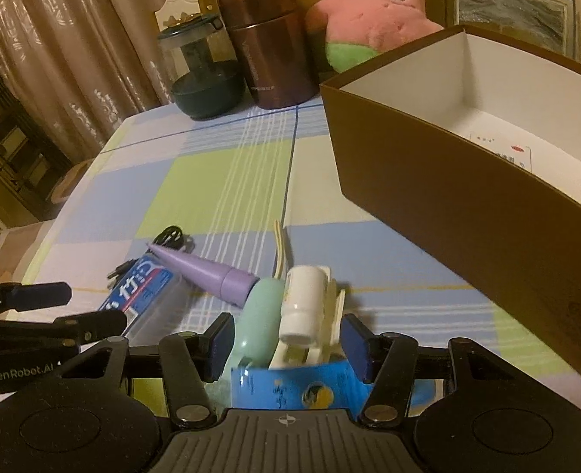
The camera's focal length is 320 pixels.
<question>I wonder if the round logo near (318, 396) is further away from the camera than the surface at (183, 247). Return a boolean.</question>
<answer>false</answer>
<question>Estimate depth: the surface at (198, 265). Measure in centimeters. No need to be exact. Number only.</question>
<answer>25</answer>
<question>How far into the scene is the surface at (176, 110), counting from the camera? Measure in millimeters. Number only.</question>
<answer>547</answer>
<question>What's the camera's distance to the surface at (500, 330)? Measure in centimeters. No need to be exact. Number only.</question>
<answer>19</answer>
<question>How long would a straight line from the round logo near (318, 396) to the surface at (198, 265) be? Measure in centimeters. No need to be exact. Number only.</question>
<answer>14</answer>
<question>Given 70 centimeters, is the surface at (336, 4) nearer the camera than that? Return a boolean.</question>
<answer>true</answer>
